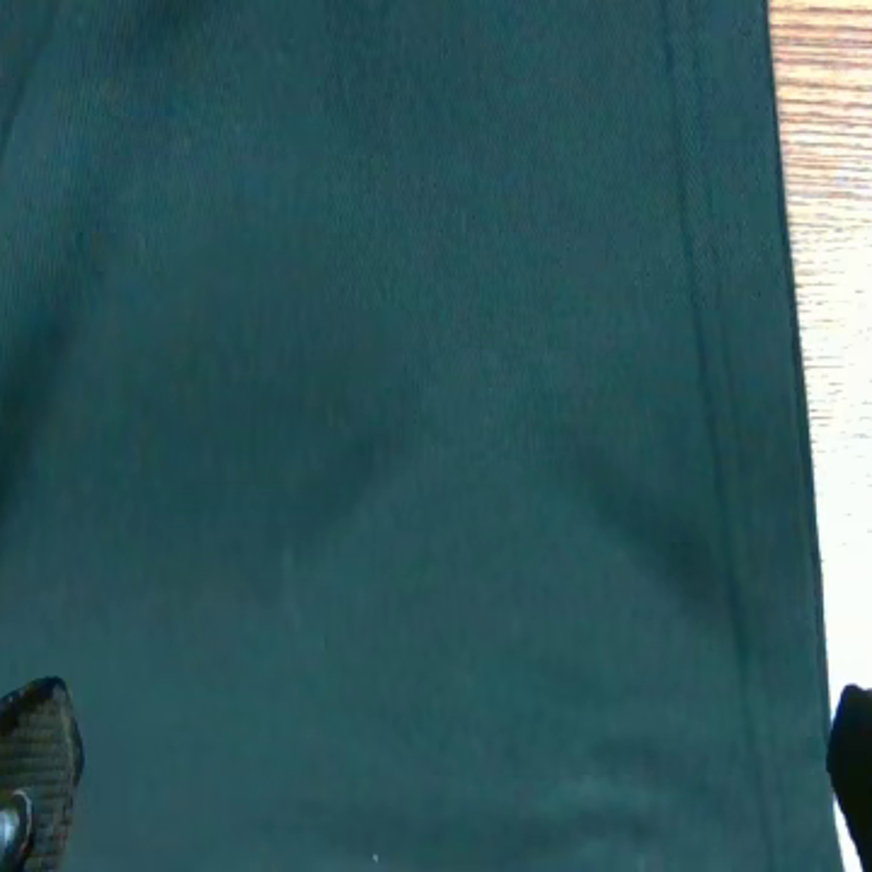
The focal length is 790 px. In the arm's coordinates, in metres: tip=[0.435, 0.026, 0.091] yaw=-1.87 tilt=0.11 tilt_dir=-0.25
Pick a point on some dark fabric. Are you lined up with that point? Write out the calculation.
Dark fabric: at (255, 386)
Where the gripper would land: (476, 446)
Offset right in the image ≈ -0.053 m
Offset up in the image ≈ 0.014 m
Image right, in the arm's axes = (cos(yaw), sin(yaw)) = (cos(-1.87), sin(-1.87)) = (-0.295, -0.956)
Image up, in the arm's axes = (-sin(yaw), cos(yaw)) = (0.956, -0.295)
Move = offset right × image right + offset up × image up = -0.053 × (-0.295, -0.956) + 0.014 × (0.956, -0.295) = (0.029, 0.047) m
Target = tip + move = (0.435, 0.026) + (0.029, 0.047) = (0.464, 0.073) m
Length of the move = √(0.029² + 0.047²) = 0.055 m
Lined up (within 0.02 m)? 0.055 ≥ 0.02, so no
